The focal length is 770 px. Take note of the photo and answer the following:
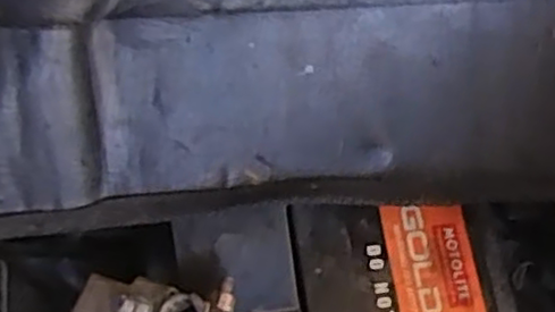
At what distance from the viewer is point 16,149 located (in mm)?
320

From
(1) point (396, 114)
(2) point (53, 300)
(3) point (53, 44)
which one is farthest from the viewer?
(2) point (53, 300)

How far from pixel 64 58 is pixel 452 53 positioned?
0.528ft

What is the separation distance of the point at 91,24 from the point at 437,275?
0.18 meters

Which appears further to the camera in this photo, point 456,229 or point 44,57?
point 456,229

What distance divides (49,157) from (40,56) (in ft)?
0.14

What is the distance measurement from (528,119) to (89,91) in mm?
186

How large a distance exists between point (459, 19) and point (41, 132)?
180 millimetres

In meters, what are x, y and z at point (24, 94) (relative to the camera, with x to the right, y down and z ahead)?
(-0.098, -0.024, 0.311)

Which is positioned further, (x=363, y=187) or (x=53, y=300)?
(x=53, y=300)

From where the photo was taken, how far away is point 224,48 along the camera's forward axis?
32.8 cm

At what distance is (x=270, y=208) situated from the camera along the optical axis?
1.120 feet

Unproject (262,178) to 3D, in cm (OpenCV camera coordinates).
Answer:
(-0.6, 1.0, 34.4)

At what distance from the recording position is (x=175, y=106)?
0.33 m

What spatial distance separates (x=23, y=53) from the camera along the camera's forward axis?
30.6 cm

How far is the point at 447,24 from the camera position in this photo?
0.33 meters

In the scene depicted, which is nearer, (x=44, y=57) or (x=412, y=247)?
(x=44, y=57)

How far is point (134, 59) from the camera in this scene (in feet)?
1.07

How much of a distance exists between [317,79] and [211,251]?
0.288ft

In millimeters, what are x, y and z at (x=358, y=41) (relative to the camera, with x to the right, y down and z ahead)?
(35, -49, 332)

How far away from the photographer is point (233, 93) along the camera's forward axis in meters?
0.34

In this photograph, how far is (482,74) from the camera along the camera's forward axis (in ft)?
1.10

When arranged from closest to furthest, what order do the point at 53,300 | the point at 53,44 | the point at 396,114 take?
the point at 53,44 < the point at 396,114 < the point at 53,300
